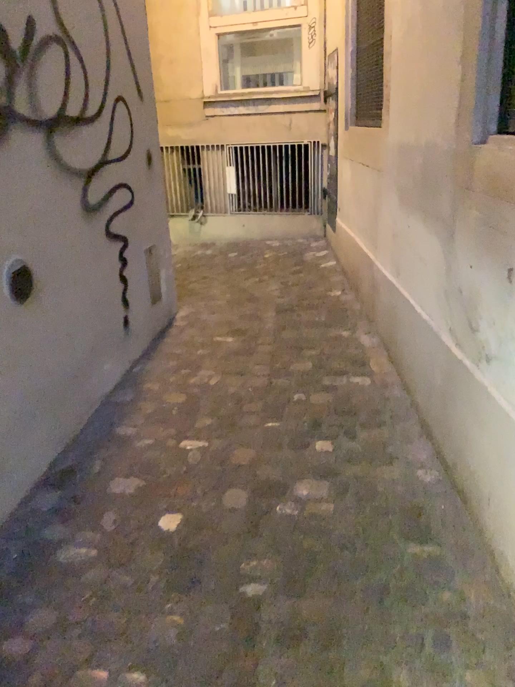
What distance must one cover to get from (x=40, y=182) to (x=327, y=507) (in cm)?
146

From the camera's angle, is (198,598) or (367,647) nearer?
(367,647)

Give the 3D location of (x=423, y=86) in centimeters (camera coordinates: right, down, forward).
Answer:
(57, -85, 195)

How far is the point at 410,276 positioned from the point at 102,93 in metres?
1.51

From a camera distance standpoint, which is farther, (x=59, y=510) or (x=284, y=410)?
(x=284, y=410)

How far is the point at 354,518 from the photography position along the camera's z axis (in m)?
1.77

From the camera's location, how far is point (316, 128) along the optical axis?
467 centimetres

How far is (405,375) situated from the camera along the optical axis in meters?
2.45

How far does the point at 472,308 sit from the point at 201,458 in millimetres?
1077

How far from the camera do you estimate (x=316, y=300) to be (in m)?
3.46

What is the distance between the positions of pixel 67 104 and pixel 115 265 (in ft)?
2.37

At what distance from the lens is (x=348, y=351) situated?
2.77m

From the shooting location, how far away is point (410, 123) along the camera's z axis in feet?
7.08

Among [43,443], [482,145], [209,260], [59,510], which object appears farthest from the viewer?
[209,260]

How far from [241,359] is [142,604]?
142 centimetres

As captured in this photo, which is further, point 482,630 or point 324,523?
point 324,523

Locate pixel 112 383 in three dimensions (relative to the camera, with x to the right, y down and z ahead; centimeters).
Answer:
(-65, 22, 257)

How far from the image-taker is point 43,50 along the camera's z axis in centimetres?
199

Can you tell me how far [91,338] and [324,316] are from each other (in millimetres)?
1363

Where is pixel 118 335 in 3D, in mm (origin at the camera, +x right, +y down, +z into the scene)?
(-643, -2, 2652)

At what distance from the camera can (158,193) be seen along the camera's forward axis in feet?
10.1

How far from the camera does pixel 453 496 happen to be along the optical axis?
71.0 inches

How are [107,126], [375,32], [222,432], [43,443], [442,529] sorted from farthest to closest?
[375,32] > [107,126] > [222,432] > [43,443] > [442,529]
